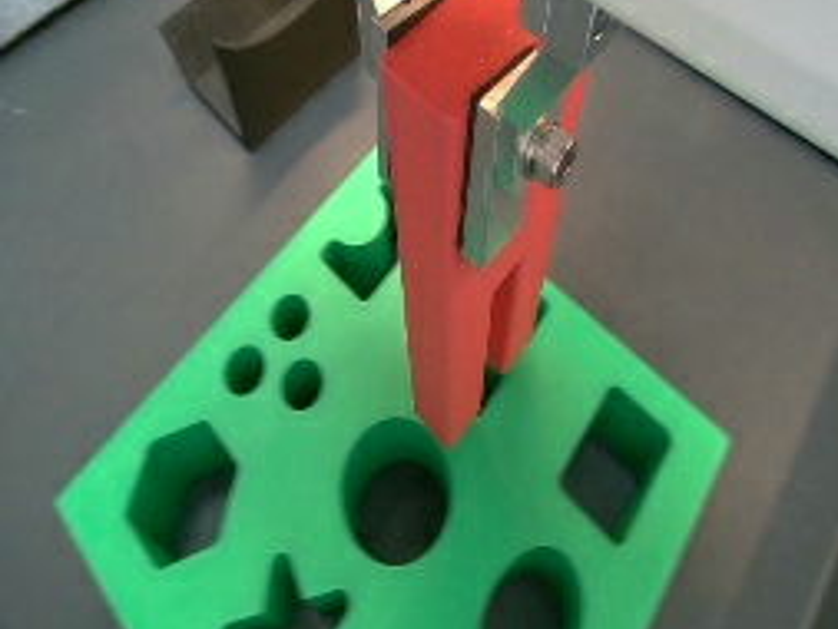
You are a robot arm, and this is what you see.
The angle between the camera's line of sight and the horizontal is 60°.
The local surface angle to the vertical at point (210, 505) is 89°.
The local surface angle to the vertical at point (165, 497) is 3°.
